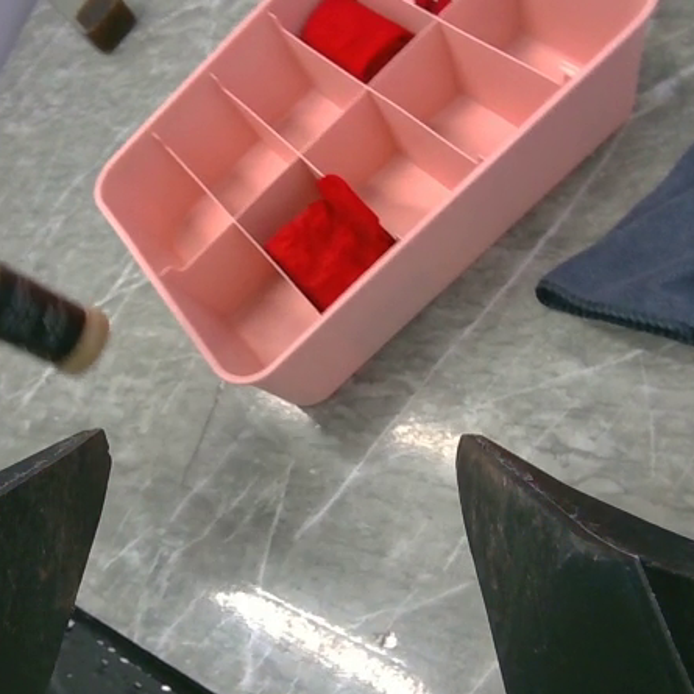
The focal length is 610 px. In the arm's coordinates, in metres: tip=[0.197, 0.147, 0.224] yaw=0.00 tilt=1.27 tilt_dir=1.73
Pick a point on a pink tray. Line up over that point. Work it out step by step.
Pink tray: pixel (304, 375)
Spot straight below the gripper: (478, 531)
Error right in the image ≈ -0.077 m
Error up in the image ≈ 0.086 m
Image right, in the arm's axes = (cos(yaw), sin(yaw)) = (cos(0.00), sin(0.00)) = (1.000, 0.000)
Image up, in the arm's axes = (-sin(yaw), cos(yaw)) = (0.000, 1.000)
Move = error right * image right + error up * image up = -0.077 * (1.000, 0.000) + 0.086 * (0.000, 1.000) = (-0.077, 0.086) m
Target = tip + move = (0.197, 0.147) + (-0.077, 0.086) = (0.120, 0.233) m
Distance to move = sqrt((-0.077)^2 + 0.086^2) = 0.115 m
Lined up to begin with (within 0.02 m)? 0.115 >= 0.02, so no
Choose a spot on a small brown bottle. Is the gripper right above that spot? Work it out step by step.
Small brown bottle: pixel (24, 312)
Spot straight below the gripper: (478, 531)
Error right in the image ≈ -0.158 m
Error up in the image ≈ 0.089 m
Image right, in the arm's axes = (cos(yaw), sin(yaw)) = (cos(0.00), sin(0.00)) = (1.000, 0.000)
Image up, in the arm's axes = (-sin(yaw), cos(yaw)) = (0.000, 1.000)
Move = error right * image right + error up * image up = -0.158 * (1.000, 0.000) + 0.089 * (0.000, 1.000) = (-0.158, 0.089) m
Target = tip + move = (0.197, 0.147) + (-0.158, 0.089) = (0.039, 0.236) m
Distance to move = sqrt((-0.158)^2 + 0.089^2) = 0.181 m
Lined up (within 0.02 m)? 0.181 >= 0.02, so no
